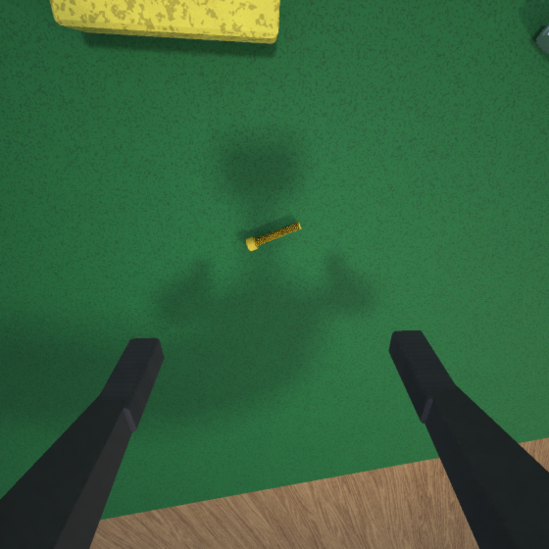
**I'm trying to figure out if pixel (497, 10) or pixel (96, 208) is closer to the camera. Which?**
Pixel (497, 10) is the nearer one.

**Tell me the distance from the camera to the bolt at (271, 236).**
Approximately 22.5 cm.

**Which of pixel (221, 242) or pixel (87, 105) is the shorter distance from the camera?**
Pixel (87, 105) is nearer the lens.

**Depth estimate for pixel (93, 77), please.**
The camera is 18.0 cm from pixel (93, 77).

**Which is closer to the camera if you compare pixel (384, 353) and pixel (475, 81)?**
Looks like pixel (475, 81).

